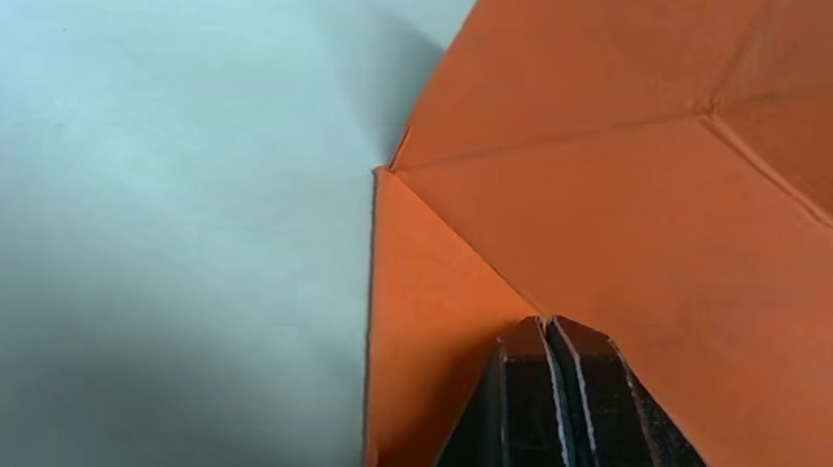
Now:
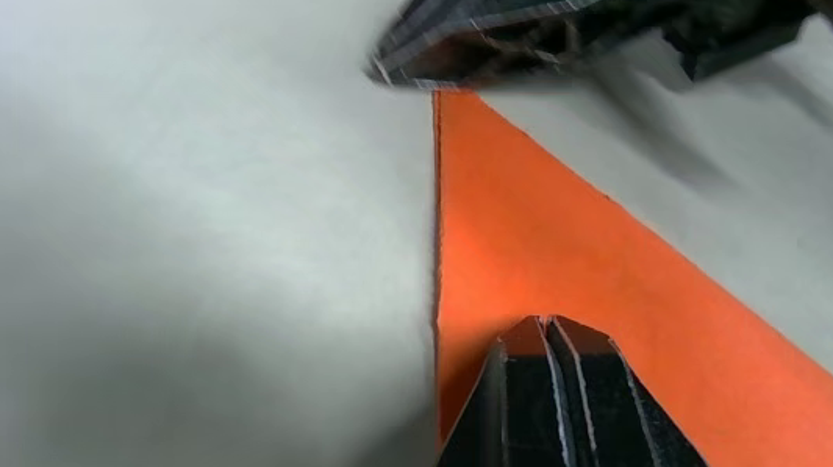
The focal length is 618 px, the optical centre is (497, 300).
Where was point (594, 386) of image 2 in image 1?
on the gripper
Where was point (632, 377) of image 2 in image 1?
on the gripper
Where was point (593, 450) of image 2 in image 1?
on the gripper
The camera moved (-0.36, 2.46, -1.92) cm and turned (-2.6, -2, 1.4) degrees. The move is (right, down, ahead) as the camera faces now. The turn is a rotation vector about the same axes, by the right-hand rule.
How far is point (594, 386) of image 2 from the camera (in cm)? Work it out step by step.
In image 1: it moves with the camera, so can't triangulate
Depth by eye ~ 7.1 cm
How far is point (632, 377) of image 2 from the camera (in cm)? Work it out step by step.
In image 1: it moves with the camera, so can't triangulate
Depth by eye ~ 7.5 cm
